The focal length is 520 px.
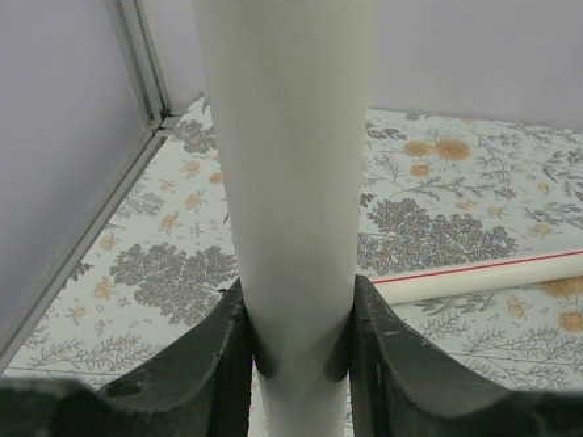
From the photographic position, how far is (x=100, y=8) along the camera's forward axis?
23.13 inches

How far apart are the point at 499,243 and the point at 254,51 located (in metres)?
0.456

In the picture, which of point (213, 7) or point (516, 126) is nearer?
point (213, 7)

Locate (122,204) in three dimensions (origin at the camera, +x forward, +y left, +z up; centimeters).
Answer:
(54.8, 17.7, 1.5)

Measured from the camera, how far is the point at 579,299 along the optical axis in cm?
42.2

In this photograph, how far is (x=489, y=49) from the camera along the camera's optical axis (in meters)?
0.562

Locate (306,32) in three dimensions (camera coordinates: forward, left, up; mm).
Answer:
(64, -2, 23)

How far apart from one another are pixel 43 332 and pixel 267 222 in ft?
1.367

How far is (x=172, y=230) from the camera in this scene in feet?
1.690

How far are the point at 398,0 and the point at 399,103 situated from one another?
0.125 metres

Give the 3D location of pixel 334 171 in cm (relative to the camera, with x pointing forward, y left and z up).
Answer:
(8.1, -0.7, 0.7)

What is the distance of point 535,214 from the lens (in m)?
0.497

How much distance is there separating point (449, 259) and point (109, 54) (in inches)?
17.78

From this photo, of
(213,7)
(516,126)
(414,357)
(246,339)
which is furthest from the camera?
(516,126)

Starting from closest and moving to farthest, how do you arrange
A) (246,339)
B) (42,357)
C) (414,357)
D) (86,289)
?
(414,357) → (246,339) → (42,357) → (86,289)

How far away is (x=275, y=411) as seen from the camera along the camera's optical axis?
13.8cm

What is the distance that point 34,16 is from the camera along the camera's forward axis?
0.495 m

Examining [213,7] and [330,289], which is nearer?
[213,7]

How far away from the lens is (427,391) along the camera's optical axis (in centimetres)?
7.0

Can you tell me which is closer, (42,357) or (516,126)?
(42,357)

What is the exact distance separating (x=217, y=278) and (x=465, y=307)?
0.218m

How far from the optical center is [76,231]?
578 millimetres

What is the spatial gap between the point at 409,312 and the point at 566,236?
17.9 cm
